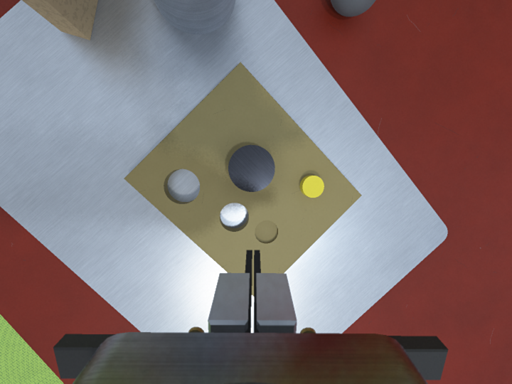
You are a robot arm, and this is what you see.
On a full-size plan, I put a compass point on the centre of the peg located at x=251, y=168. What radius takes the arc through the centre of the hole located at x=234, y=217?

4.8 centimeters

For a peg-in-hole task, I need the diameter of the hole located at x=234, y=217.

2.8 centimeters

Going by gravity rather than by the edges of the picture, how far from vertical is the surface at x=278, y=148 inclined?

90 degrees

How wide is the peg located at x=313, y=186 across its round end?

2.1 centimeters

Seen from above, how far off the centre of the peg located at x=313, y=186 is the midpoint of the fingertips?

7.3 centimeters

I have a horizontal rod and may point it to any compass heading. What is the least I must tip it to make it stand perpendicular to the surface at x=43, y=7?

0 degrees

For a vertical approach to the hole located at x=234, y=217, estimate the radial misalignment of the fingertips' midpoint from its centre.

1.1 centimeters

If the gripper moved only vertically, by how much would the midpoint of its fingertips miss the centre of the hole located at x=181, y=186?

6.6 centimeters

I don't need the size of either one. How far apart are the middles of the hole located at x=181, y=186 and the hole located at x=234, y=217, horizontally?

5.6 centimeters

